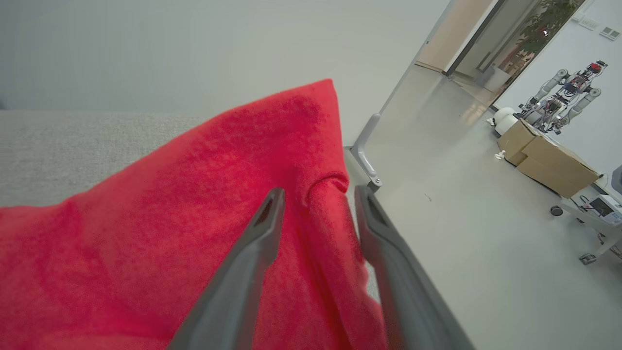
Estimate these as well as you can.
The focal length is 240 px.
[request] Pixel <251, 47> — depth? Tell me briefly.
[reply] Maybe 20.1in.
[request] Find the distance between pixel <400, 193> and pixel <571, 258>. Tell me briefly.
[reply] approx 42.5in
[request] Of pixel <451, 119> and pixel <365, 169>, which lies nearer to the camera? Tell me briefly.
[reply] Pixel <365, 169>.
